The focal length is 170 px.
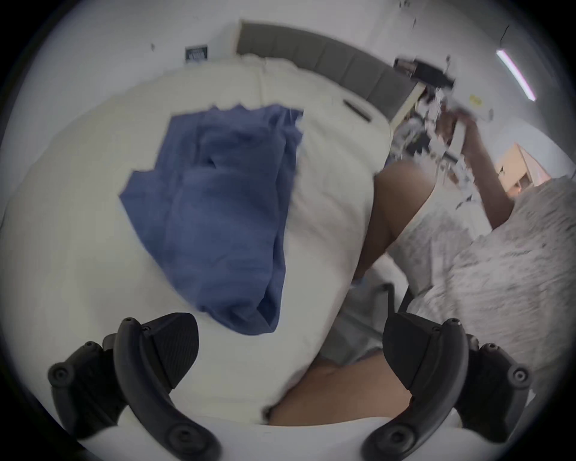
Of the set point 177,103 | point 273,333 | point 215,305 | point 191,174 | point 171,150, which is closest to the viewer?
point 215,305

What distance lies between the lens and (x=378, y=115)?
64.3 centimetres

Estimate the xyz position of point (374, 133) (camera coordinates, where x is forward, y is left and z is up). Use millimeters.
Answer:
(576, -355, 402)

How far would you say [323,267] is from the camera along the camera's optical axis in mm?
249

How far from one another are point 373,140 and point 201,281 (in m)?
0.68

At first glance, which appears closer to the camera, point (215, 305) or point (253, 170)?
point (215, 305)

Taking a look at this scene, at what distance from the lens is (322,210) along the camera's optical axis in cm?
29.5

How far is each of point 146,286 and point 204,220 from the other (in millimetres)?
116

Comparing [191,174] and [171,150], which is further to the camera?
[171,150]

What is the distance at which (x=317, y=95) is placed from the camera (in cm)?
55.4

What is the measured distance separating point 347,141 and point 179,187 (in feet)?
1.52

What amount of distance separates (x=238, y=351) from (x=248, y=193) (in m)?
0.21

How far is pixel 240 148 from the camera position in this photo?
28.3 centimetres

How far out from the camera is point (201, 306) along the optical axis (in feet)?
0.54

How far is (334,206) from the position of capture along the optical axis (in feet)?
1.01

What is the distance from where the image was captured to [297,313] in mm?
209

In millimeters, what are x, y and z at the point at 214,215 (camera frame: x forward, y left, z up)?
(210, 96, 20)

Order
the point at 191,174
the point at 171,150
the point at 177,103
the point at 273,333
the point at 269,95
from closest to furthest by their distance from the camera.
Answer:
the point at 273,333 < the point at 191,174 < the point at 171,150 < the point at 177,103 < the point at 269,95

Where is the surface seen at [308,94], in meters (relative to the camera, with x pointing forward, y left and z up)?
(0.535, -0.081, 0.540)

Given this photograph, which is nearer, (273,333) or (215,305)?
(215,305)

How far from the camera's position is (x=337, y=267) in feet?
0.84

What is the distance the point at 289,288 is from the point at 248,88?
61.2 centimetres

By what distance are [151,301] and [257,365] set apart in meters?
0.15
